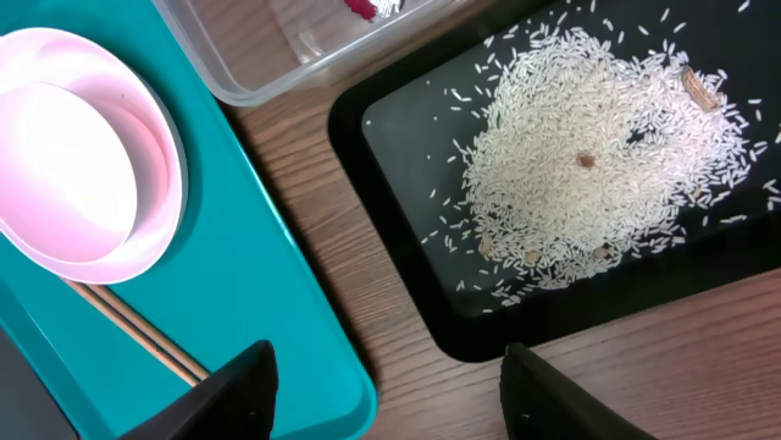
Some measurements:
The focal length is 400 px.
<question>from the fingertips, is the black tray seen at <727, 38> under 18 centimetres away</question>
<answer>no</answer>
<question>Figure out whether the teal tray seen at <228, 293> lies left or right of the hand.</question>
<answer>left</answer>
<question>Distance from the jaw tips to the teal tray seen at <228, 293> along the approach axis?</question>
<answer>19.3 centimetres</answer>
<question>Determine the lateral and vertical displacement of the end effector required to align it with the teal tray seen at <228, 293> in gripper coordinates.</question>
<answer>13.0 centimetres to the left and 11.8 centimetres down</answer>
